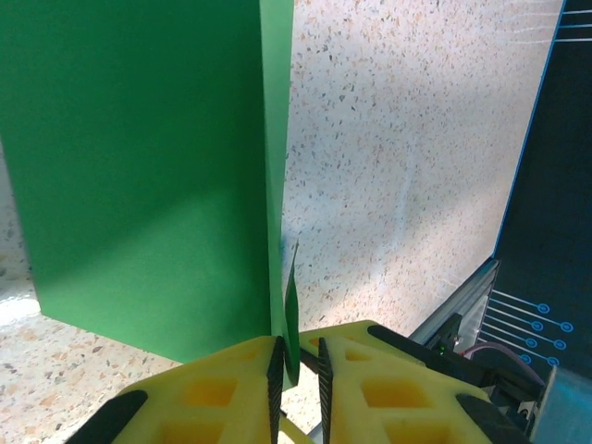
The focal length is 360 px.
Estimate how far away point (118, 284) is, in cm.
11.5
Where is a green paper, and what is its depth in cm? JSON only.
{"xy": [142, 127], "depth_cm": 10.6}
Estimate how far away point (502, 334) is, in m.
0.69
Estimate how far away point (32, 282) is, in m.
0.10
